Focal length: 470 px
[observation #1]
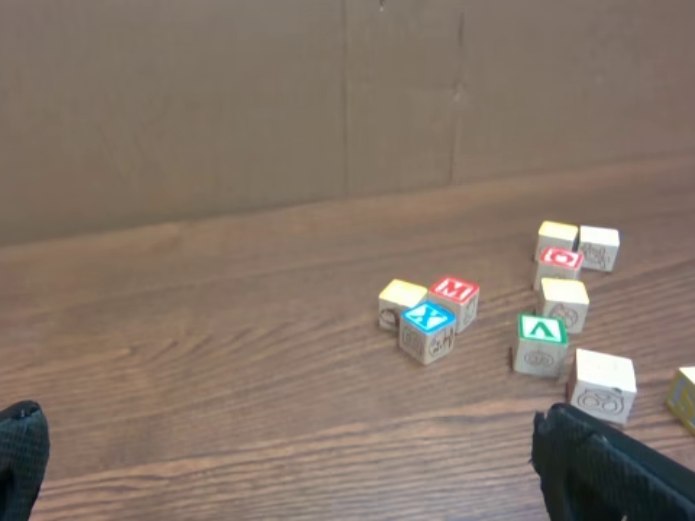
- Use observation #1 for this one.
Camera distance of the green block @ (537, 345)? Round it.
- approx. 31 cm
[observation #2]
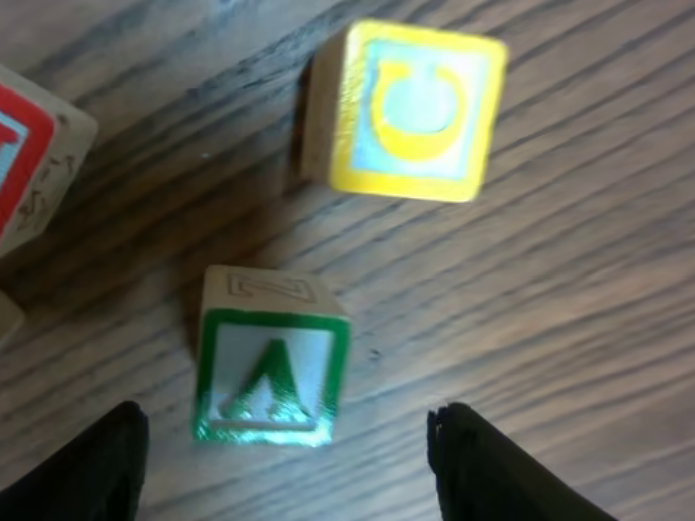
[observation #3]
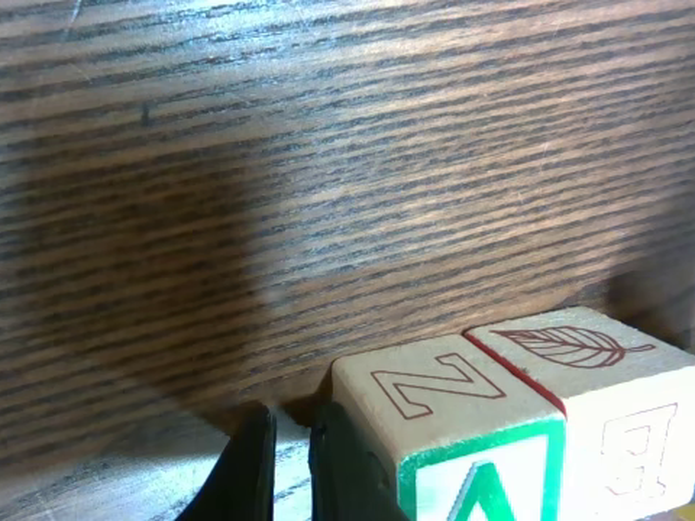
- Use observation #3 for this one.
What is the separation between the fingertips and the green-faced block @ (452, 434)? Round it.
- approx. 4 cm
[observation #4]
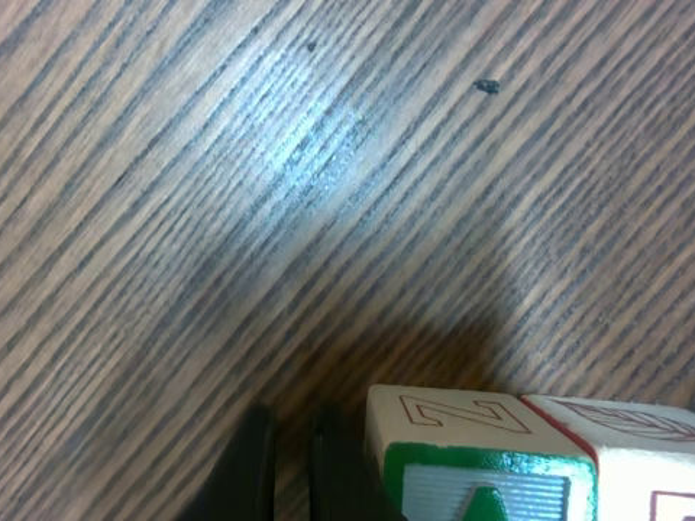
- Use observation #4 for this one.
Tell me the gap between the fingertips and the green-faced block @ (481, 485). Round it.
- approx. 4 cm
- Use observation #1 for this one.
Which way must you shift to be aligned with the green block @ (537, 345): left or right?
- right
